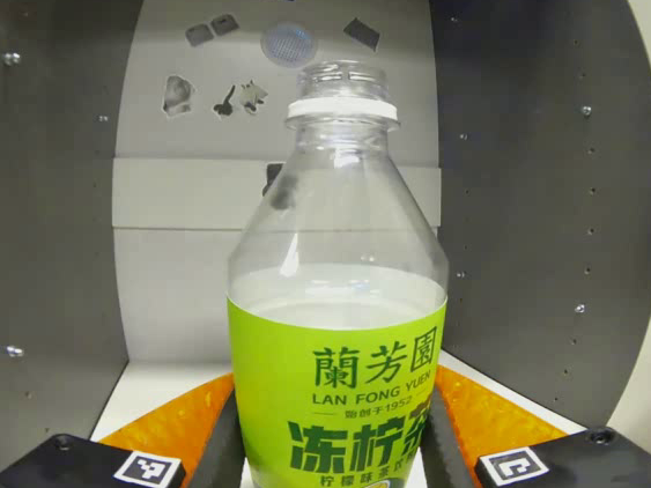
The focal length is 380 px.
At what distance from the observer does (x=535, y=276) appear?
0.265m

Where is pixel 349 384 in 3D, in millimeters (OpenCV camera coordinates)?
(6, 40, 85)

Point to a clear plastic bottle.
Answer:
(335,324)

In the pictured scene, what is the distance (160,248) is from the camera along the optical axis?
1.102 ft

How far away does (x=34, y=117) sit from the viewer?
0.512ft

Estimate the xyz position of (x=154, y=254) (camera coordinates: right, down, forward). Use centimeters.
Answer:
(-16.8, 1.6, 33.6)

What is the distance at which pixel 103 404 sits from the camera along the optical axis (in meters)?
0.248

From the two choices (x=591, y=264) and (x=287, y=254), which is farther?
(x=591, y=264)

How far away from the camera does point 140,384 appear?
305mm

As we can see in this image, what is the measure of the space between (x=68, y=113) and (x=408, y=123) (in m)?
0.327

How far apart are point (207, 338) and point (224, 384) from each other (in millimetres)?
254

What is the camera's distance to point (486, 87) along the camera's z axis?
0.978 ft

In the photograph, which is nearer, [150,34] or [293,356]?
[293,356]

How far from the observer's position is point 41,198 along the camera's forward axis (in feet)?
0.592

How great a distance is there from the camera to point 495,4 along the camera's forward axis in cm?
25.6

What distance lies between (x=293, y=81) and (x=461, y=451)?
1.197 ft

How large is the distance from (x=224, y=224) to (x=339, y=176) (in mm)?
265

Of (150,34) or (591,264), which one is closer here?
(591,264)
